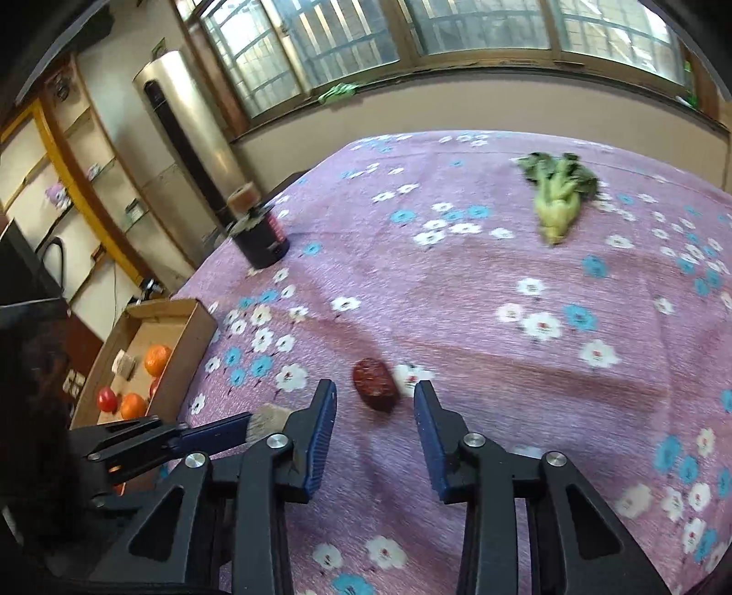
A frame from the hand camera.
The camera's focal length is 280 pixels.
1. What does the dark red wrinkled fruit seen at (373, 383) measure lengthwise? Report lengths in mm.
34 millimetres, roughly.
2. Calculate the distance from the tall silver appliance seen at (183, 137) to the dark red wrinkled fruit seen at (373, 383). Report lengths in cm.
approx 191.3 centimetres
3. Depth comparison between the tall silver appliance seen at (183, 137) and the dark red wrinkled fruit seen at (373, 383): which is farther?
The tall silver appliance is more distant.
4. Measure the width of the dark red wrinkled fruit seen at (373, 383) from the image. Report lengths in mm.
22 millimetres or so.
